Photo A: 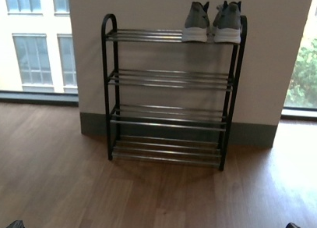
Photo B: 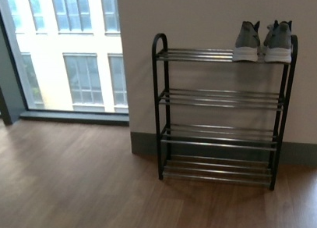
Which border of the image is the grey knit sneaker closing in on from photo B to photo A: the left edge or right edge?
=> left edge
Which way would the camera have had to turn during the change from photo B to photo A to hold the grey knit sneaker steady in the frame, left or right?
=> left
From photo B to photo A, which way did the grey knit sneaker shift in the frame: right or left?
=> left
